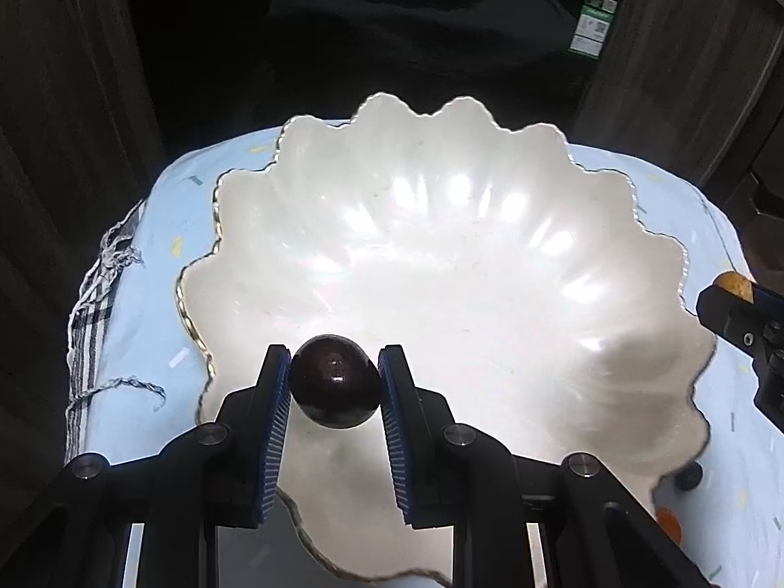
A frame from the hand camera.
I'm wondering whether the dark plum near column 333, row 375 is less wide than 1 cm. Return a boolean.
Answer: false
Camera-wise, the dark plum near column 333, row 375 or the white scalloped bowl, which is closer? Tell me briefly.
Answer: The dark plum, I think.
